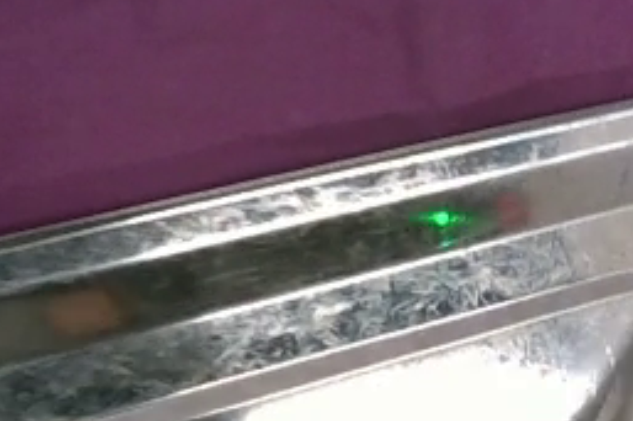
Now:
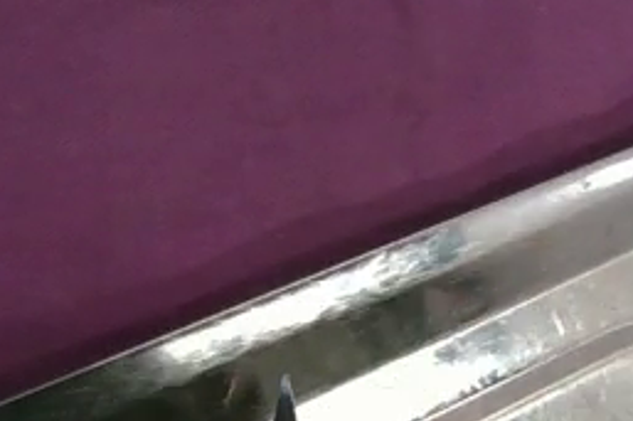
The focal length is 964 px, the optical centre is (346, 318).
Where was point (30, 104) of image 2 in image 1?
[85, 124]
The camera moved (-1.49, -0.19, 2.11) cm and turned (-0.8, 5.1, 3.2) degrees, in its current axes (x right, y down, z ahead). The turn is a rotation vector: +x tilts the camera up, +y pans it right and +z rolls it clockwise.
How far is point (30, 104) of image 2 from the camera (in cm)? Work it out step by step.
Match in image 1: (85, 124)
Lens distortion: small
With the camera's turn undone = (85, 124) rotated by (0.8, -5.1, -3.2) degrees = (-22, 122)
Disparity in x = -22 − 30 = -52 px
Pixels from centre = -22 − 346 = -368 px
Depth = (focal length × move right − pixels from centre × move ahead) / disparity = (964 × (-1.49) − (-368) × 2.11) / (-52) = (-1436.36 − (-776.48)) / (-52) = -659.88 / (-52) = 12.7 cm
